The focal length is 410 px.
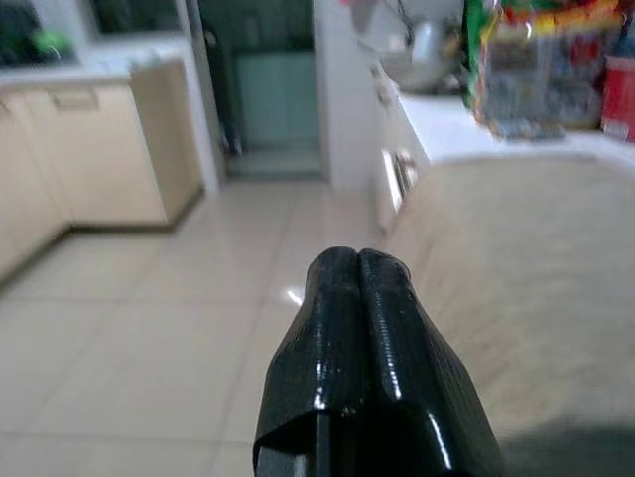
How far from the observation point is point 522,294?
0.730 feet

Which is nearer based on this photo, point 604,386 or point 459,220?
point 604,386

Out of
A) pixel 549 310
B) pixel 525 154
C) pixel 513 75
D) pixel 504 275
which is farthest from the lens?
pixel 513 75

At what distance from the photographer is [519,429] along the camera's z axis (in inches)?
6.69

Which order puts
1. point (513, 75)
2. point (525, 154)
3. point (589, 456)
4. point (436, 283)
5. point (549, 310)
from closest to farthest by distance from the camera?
point (589, 456) → point (549, 310) → point (436, 283) → point (525, 154) → point (513, 75)

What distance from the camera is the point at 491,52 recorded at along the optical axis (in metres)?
0.504

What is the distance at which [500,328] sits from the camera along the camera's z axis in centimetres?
21.6

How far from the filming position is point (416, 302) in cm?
7.5

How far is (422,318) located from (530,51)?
54.0 centimetres

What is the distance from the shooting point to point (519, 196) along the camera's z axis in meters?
0.339

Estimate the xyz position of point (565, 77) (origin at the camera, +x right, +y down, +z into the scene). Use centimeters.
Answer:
(30.1, -20.1, 49.1)

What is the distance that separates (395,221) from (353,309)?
16.60 inches

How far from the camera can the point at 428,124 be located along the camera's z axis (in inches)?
22.53

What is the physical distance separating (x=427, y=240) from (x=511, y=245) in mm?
91

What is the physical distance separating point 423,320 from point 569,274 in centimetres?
21.2

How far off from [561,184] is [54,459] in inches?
45.85

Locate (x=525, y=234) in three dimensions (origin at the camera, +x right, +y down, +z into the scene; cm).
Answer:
(14.4, -0.4, 28.2)

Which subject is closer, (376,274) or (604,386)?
(376,274)

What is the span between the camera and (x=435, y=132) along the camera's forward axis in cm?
53.4

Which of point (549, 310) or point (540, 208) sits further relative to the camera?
point (540, 208)

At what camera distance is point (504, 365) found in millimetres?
200

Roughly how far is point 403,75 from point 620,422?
2.312 feet

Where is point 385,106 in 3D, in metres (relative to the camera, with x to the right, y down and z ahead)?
(0.150, -0.313, 0.943)
